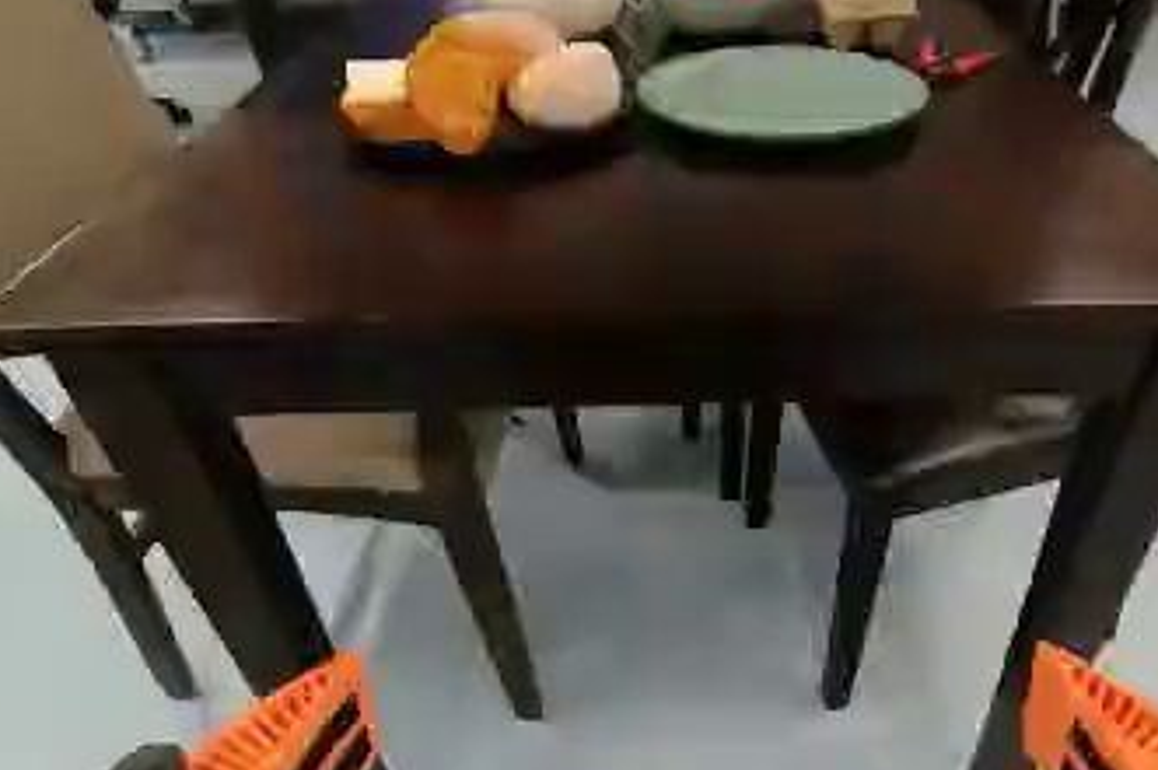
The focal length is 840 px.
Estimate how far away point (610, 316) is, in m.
0.490
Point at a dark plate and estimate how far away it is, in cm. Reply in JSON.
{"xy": [467, 152], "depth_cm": 62.5}
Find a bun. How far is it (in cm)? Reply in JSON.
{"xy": [568, 85], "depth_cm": 67.3}
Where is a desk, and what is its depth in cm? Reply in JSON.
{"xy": [701, 264], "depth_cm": 53.0}
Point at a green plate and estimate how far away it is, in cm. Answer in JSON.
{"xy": [781, 92], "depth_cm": 76.3}
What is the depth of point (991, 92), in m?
0.802
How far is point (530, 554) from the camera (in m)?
1.362
